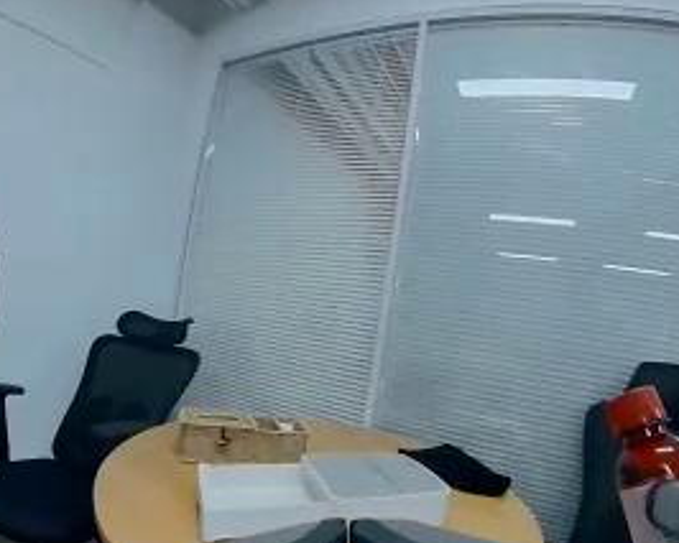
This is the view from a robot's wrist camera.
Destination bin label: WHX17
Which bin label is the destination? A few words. Bin WHX17
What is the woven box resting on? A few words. The round wooden table
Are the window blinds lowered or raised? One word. Lowered
Which object has the greater depth, the point at 384,131 or the bottle at 644,480? Tell me briefly. That would be the point at 384,131.
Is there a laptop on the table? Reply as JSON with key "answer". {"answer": "no"}
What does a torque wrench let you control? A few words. How tightly a bolt is turned
